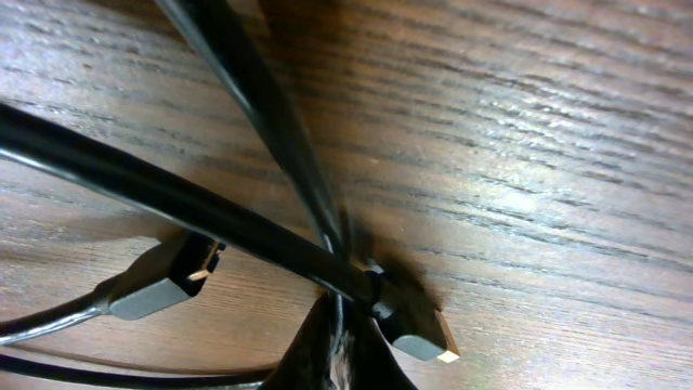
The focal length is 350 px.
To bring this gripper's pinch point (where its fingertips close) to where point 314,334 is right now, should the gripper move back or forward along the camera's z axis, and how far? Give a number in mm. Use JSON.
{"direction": "back", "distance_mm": 23}

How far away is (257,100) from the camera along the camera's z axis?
0.05 metres

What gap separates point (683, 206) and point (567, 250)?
0.066ft

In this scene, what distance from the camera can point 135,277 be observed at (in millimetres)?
77

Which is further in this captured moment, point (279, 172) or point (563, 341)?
point (563, 341)

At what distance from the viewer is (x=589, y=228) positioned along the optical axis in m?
0.07

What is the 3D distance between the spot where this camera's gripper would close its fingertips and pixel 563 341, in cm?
6.9

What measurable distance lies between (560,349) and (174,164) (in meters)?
0.12

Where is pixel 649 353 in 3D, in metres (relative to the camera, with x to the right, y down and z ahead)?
(0.095, 0.050, 0.108)

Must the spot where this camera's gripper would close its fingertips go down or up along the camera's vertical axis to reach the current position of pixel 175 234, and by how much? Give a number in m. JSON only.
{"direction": "up", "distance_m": 0.026}

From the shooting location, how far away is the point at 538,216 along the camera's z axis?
0.217 ft

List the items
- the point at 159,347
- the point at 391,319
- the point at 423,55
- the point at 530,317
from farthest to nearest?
the point at 159,347
the point at 530,317
the point at 391,319
the point at 423,55

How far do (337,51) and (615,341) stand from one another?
0.388 feet

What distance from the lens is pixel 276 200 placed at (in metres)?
0.07

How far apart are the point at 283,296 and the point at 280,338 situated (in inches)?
1.14

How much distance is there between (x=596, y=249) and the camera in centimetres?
7.2

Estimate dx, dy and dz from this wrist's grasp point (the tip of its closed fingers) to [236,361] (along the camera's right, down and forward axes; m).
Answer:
(-0.042, 0.031, 0.042)

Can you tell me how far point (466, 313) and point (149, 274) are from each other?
8.0 cm

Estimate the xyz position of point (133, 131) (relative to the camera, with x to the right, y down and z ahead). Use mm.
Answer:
(-35, -10, 58)

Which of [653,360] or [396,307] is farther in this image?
[653,360]

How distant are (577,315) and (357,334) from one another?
2.52 inches

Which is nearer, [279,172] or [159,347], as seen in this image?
[279,172]

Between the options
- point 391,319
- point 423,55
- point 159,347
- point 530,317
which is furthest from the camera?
point 159,347

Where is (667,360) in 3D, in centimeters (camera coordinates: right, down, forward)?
(10.2, 5.3, 11.0)

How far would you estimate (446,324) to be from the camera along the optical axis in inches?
3.66

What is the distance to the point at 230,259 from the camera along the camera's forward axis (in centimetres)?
8.3

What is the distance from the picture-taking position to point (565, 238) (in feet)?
0.23
